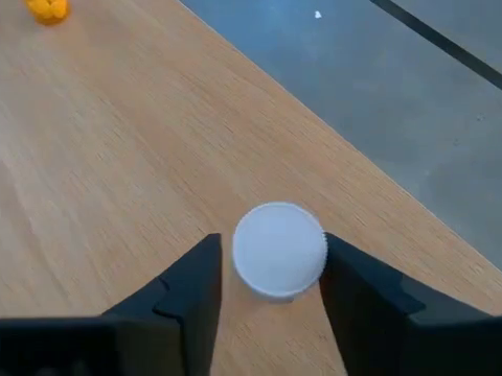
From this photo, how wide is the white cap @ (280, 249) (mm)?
26

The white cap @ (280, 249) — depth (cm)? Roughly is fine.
9

